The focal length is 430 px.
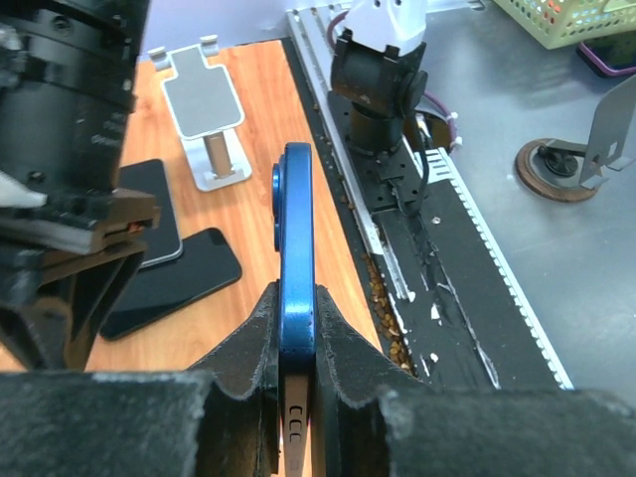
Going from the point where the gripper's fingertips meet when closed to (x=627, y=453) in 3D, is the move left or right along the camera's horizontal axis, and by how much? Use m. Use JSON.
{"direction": "right", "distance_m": 0.030}

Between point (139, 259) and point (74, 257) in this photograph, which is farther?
point (139, 259)

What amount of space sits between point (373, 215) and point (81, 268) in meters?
0.366

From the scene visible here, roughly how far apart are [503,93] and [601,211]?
0.205m

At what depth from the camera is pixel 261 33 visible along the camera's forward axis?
2.296 feet

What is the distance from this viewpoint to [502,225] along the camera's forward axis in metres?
0.472

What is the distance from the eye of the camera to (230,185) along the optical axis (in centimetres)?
49.9

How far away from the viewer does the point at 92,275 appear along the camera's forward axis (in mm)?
185

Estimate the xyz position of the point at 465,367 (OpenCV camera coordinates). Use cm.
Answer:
(13.3, 11.6, 39.0)

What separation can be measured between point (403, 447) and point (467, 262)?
43.7cm

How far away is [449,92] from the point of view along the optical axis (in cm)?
58.8

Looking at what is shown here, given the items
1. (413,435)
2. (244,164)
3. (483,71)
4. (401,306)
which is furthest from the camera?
(483,71)

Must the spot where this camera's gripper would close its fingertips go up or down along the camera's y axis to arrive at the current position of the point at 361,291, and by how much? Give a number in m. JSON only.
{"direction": "down", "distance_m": 0.034}

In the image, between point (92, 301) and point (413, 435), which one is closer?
point (413, 435)

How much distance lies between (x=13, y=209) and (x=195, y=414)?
0.116 meters

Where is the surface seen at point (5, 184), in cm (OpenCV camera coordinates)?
(-8.0, -1.4, 10.7)

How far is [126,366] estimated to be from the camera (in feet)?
1.264

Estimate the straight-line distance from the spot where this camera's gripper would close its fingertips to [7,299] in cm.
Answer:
8.7

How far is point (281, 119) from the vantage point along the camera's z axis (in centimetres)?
55.9

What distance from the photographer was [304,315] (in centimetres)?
8.9

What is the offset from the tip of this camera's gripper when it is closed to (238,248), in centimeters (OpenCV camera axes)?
(-7.8, -0.8, 30.4)

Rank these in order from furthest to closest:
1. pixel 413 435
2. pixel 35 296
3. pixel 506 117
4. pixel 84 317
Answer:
pixel 506 117, pixel 84 317, pixel 35 296, pixel 413 435

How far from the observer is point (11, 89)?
0.131 meters

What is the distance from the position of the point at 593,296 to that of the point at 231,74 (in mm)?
522

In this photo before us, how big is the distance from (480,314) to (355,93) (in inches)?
9.76

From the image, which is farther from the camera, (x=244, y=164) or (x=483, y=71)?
(x=483, y=71)

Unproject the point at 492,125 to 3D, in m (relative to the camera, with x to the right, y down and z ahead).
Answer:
(0.221, -0.143, 0.553)
